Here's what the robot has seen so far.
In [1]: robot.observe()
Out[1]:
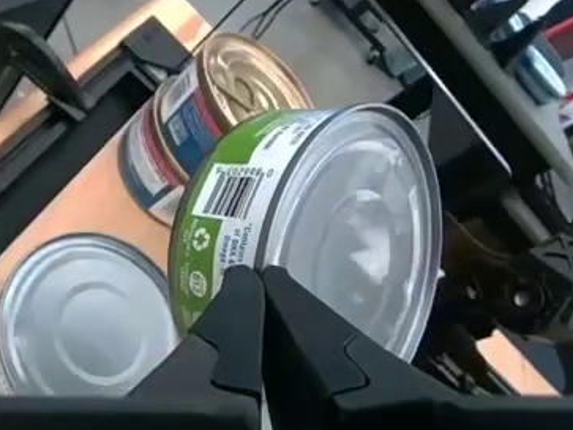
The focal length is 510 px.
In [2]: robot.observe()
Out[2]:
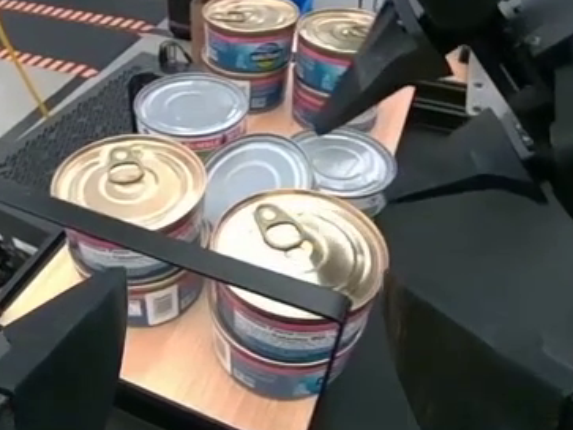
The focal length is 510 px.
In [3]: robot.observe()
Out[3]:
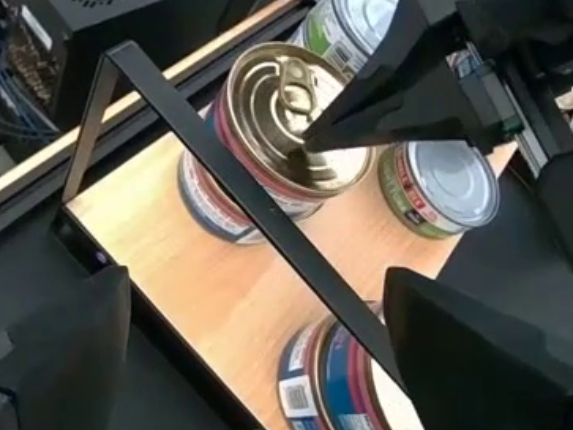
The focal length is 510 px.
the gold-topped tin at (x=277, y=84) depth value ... 255 mm.
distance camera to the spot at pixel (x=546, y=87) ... 206 mm.
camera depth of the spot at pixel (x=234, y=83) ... 241 mm.
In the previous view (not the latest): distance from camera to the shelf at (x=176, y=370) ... 287 mm.
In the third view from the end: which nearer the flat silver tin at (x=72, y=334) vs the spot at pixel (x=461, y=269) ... The flat silver tin at (x=72, y=334).
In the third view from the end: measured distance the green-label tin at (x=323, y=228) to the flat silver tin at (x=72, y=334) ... 85 mm.
